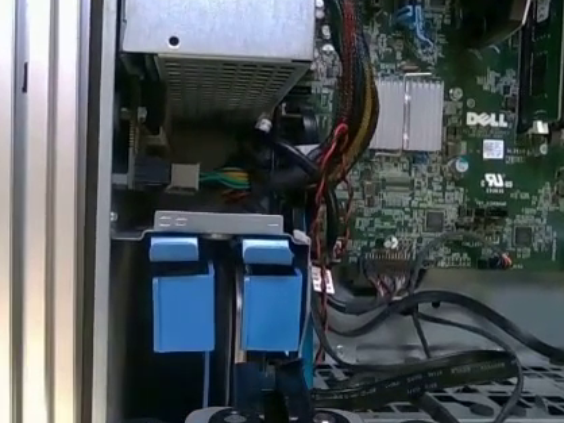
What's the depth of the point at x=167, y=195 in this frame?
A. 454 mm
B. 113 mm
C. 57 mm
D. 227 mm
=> D. 227 mm
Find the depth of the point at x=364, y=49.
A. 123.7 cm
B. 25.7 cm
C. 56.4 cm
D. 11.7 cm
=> B. 25.7 cm
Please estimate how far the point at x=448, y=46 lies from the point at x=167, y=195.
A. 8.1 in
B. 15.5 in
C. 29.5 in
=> A. 8.1 in
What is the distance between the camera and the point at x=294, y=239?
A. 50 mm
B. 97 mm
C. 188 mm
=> C. 188 mm
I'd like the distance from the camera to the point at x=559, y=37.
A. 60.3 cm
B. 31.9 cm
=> B. 31.9 cm
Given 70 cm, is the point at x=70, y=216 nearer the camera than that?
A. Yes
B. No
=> A. Yes
